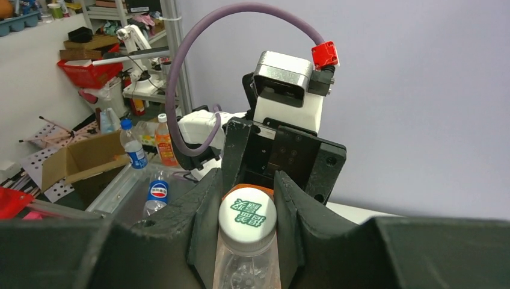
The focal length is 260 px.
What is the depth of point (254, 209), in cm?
12.5
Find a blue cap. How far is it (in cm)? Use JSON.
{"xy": [126, 124], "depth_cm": 79.0}
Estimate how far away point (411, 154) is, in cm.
68.2
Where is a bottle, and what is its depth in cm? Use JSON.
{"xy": [163, 144], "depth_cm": 91.0}
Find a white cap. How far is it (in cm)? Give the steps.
Pixel: (246, 215)
Endpoints: (247, 187), (247, 256)
Size in the image = 256 - 187 = 69 px
Real size ≈ 3.2 cm
Distance from the camera = focal length × real size / size in the image = 260 × 3.2 / 69 = 12.1 cm
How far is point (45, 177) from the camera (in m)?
1.191
